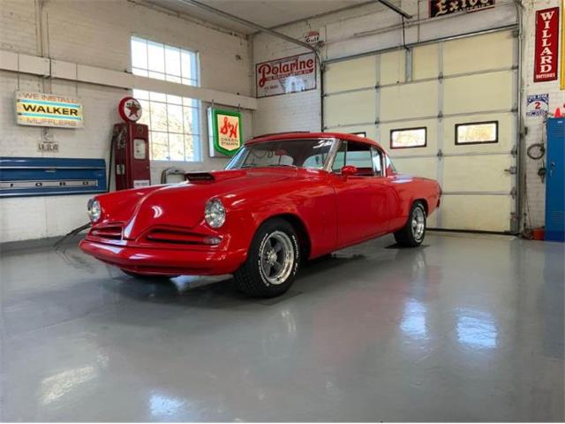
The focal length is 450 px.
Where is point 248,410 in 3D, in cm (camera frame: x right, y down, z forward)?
(-15, 85, 191)

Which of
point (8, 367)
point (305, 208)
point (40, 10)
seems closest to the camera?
point (8, 367)

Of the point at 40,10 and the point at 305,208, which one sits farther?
the point at 40,10

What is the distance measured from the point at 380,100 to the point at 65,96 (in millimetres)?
5794

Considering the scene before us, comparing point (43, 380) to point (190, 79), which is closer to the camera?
point (43, 380)

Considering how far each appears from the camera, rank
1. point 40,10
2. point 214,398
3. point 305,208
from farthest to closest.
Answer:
1. point 40,10
2. point 305,208
3. point 214,398

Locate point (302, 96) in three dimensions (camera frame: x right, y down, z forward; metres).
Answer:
(0.45, -2.63, 10.20)

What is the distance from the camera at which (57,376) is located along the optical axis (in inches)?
89.0

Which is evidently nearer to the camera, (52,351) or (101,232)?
(52,351)

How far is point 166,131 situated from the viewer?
30.1 ft

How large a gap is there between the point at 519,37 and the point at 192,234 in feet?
22.8

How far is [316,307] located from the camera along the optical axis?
133 inches

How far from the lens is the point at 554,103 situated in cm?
723

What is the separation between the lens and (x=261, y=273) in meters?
3.43

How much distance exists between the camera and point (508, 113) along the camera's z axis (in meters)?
7.63

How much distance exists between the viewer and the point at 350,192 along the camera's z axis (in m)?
4.32

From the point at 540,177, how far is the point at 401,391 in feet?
22.0

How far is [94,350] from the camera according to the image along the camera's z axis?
8.55ft

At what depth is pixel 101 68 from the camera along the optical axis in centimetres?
784

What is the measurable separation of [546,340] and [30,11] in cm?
800

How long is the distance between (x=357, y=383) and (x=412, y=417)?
1.15 ft

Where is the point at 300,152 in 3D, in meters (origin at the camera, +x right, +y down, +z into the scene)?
(0.18, -0.59, 4.43)

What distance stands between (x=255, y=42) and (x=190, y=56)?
6.37 ft
